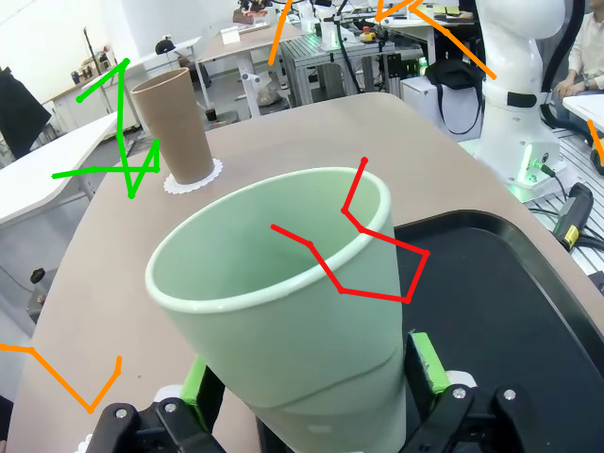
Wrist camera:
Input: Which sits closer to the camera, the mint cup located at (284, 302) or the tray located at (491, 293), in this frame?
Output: The mint cup.
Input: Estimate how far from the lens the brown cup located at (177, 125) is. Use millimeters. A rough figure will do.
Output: 427mm.
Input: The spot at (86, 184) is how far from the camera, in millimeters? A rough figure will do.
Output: 922mm.
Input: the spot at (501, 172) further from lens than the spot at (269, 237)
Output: Yes.
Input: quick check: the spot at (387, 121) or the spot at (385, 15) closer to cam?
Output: The spot at (387, 121).
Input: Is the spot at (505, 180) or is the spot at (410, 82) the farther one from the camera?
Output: The spot at (410, 82).
